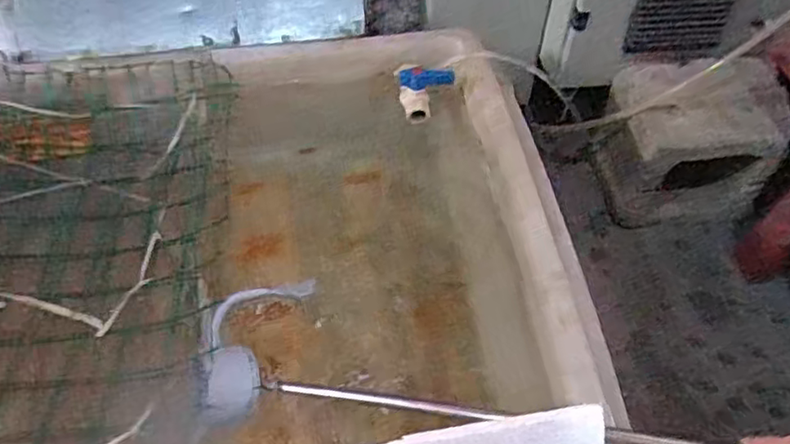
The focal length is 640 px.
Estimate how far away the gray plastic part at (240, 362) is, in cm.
71.8
